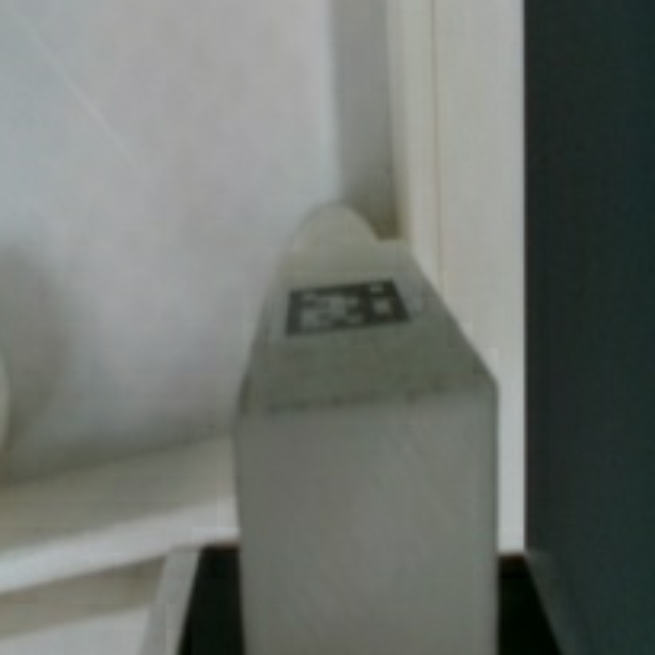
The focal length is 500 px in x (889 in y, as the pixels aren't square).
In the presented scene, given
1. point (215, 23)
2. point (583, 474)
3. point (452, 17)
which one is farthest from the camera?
point (583, 474)

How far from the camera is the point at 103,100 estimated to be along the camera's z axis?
0.137 meters

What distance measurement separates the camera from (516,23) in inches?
4.54

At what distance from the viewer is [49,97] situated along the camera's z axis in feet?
0.447

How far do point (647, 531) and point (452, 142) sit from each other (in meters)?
0.112

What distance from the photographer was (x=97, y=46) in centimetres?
13.5

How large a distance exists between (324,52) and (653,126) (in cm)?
9.8

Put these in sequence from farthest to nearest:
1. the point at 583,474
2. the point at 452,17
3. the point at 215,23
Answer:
the point at 583,474
the point at 215,23
the point at 452,17

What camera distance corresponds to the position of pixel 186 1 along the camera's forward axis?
0.135 metres

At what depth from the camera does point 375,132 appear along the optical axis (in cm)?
14.3

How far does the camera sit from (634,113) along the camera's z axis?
148 millimetres

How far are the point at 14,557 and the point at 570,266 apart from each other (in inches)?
6.31

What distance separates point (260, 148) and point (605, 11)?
0.327ft

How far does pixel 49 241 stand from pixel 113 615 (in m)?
0.061

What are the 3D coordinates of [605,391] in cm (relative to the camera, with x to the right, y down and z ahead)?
(8.8, 1.1, 16.1)

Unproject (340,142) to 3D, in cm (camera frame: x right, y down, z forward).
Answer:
(0.4, -3.0, 14.2)

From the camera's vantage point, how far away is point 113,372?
0.147 meters

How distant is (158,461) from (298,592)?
0.318 ft

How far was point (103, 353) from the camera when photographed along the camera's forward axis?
0.146 m

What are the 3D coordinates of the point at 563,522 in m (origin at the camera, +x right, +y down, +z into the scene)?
(0.078, 0.036, 0.168)

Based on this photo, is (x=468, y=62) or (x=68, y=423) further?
(x=68, y=423)

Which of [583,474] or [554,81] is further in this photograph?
[583,474]
